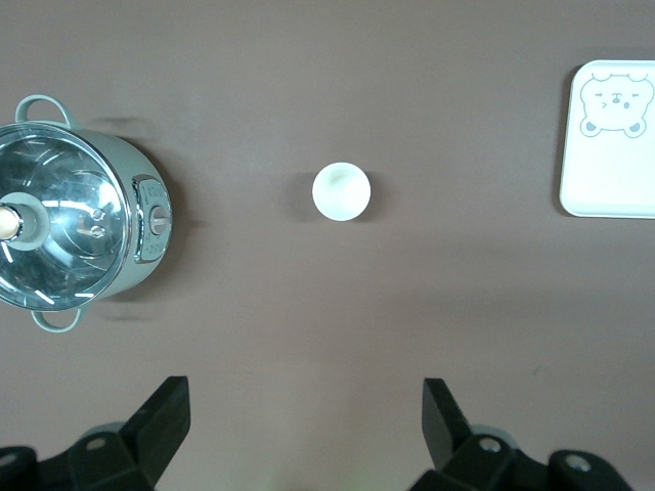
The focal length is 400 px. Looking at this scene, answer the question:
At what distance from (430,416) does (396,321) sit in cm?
50.3

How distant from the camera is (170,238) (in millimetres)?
593

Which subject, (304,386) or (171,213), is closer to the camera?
(171,213)

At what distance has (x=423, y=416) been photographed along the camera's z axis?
15.2cm

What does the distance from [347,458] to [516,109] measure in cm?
61.9

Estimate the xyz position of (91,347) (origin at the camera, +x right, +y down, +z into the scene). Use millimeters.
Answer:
(-406, 165, 667)

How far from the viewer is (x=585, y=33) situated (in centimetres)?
56.0

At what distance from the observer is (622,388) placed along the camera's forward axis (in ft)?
2.065

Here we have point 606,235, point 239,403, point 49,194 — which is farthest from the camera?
point 239,403

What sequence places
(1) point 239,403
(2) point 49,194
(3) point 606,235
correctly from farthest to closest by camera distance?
(1) point 239,403 > (3) point 606,235 > (2) point 49,194

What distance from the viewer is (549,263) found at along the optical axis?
608mm

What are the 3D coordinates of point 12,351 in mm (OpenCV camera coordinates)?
(-546, 174, 676)

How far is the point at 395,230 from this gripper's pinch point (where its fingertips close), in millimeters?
472

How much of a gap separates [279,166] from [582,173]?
45.1 centimetres

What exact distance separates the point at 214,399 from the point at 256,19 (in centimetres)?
60.6

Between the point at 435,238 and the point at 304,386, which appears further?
the point at 304,386

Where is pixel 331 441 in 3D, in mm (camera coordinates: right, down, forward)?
(1, 324, 668)

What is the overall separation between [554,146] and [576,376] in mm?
365

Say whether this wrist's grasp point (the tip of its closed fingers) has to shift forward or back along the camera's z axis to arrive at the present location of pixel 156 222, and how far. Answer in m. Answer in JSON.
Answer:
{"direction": "forward", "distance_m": 0.370}

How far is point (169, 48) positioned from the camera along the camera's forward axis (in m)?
0.593

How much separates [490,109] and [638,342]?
43.1 centimetres

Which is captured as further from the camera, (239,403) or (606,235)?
(239,403)

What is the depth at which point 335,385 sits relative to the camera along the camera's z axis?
654mm

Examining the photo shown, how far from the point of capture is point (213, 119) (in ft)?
1.982

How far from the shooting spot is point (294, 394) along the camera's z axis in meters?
0.660

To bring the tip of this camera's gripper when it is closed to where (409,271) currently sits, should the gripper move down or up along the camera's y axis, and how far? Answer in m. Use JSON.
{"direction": "up", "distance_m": 0.028}

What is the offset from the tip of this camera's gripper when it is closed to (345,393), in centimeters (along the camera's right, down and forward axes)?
(3.5, 17.5, 49.1)
